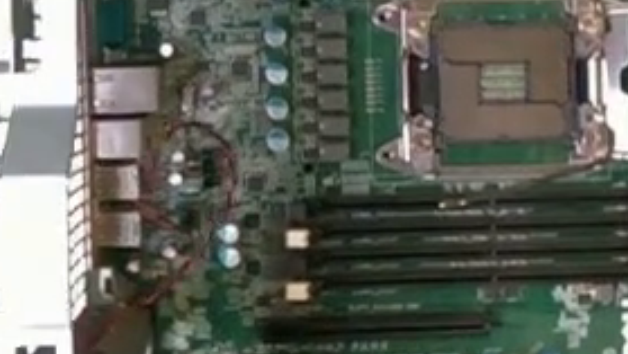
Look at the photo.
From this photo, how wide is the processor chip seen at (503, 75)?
Roughly 55 millimeters.
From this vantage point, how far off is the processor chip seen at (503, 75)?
It's roughly 358 millimeters from the lens.
